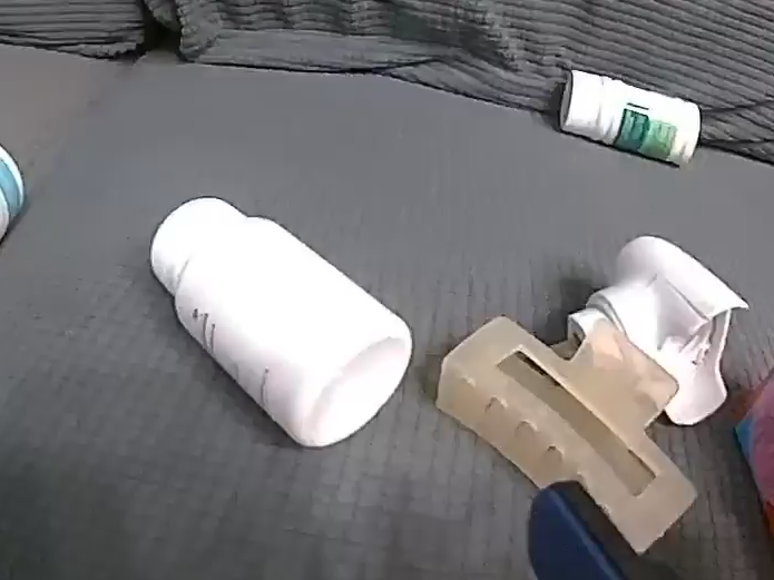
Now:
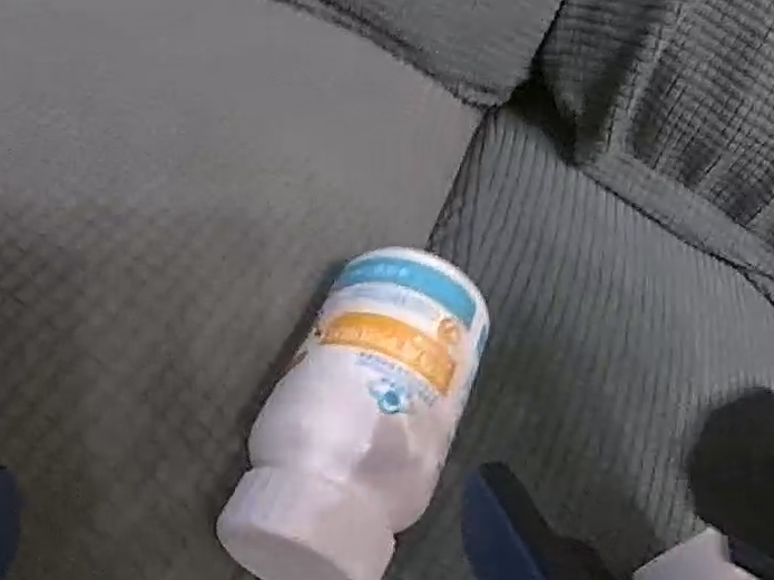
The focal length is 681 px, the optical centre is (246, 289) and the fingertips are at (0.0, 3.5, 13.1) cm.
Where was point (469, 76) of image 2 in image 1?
[82, 35]
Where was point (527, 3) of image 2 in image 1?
out of view
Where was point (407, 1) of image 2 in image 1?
[11, 3]
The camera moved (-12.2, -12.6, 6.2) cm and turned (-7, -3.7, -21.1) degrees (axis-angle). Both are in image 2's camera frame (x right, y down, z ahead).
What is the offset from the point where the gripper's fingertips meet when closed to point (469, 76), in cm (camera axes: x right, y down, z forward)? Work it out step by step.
In image 1: (82, 35)
Lens distortion: too large to triangulate
Estimated depth ≈ 31.8 cm
Right of the camera ≈ 11.2 cm
Down from the camera ≈ -10.8 cm
From the fingertips = (right, down, depth) − fingertips = (11.2, -10.8, 31.8) − (0.0, 3.5, 13.1) = (11.2, -14.3, 18.7) cm
Between the fingers? no
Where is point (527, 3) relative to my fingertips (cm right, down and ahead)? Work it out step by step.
In image 1: out of view, so can't triangulate
Estimated depth ≈ 28.2 cm
Right of the camera ≈ 13.3 cm
Down from the camera ≈ -13.5 cm
From the fingertips = (right, down, depth) − fingertips = (13.3, -13.5, 28.2) − (0.0, 3.5, 13.1) = (13.3, -17.0, 15.1) cm
Between the fingers? no
